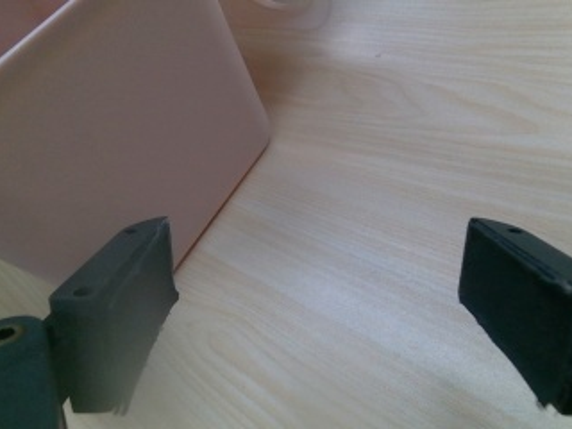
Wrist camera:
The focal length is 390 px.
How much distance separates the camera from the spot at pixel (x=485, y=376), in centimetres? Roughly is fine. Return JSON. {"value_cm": 14}
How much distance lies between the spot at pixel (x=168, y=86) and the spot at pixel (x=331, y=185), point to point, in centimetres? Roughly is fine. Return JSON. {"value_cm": 10}
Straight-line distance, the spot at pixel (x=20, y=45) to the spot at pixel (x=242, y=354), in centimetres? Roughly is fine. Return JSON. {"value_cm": 15}
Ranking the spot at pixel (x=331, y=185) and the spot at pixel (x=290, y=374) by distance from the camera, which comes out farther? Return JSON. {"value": "spot at pixel (x=331, y=185)"}
